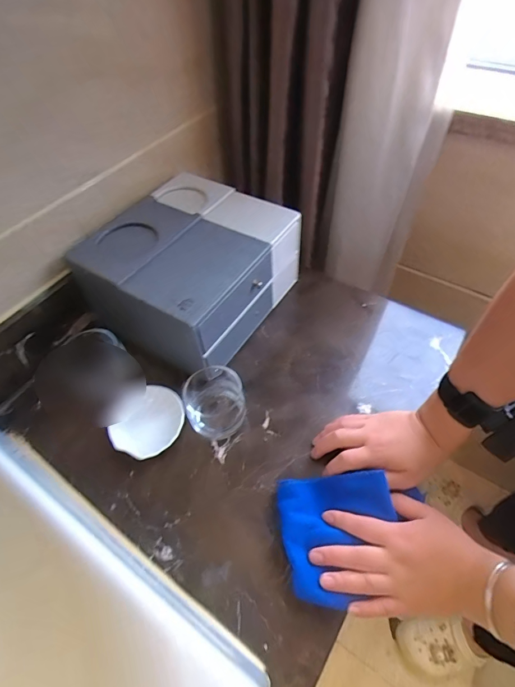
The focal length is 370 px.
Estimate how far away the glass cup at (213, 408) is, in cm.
46.5
